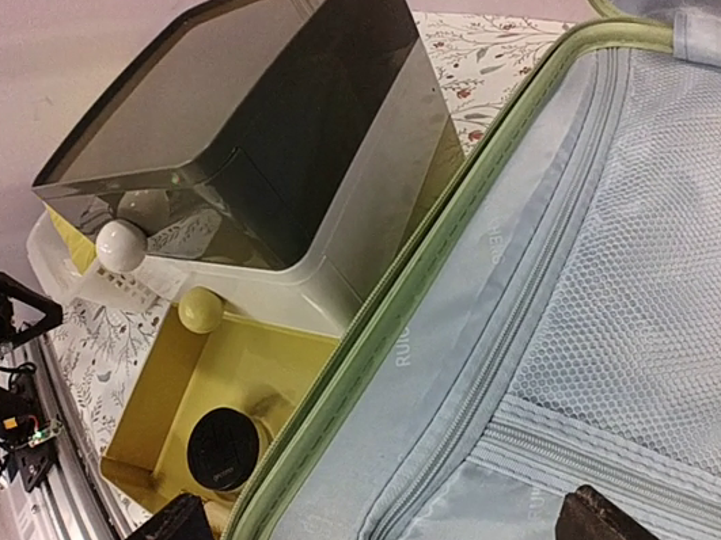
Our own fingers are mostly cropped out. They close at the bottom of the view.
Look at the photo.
### Depth reading at the black round compact located at (x=223, y=449) in centimetres?
30.4

### State the lateral offset of the black round compact located at (x=223, y=449) with respect to the gripper tips. I need it in centimetres. Positive means right.
-11.1

